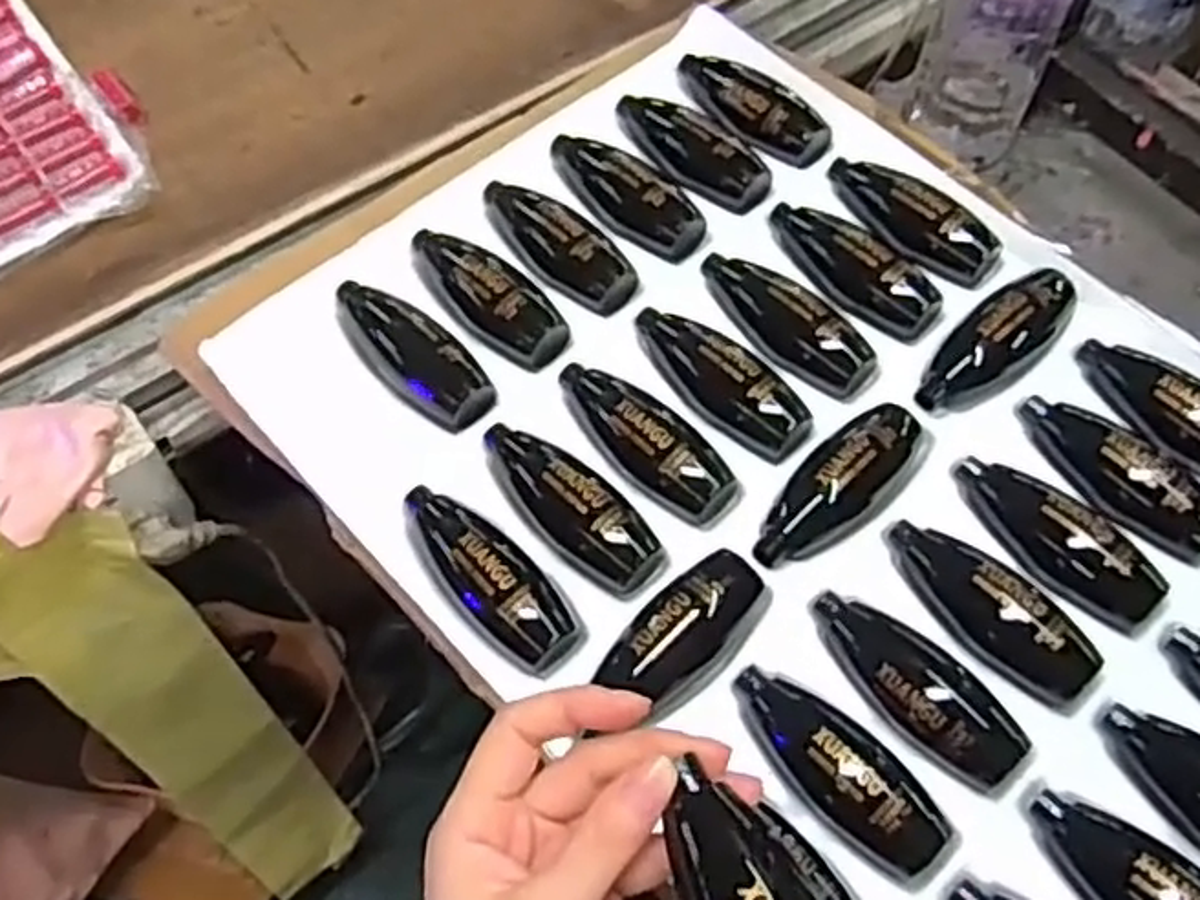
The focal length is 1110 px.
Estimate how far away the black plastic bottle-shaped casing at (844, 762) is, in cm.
44.5
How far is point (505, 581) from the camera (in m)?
0.48
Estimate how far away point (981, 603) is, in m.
0.47
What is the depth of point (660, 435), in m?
0.51
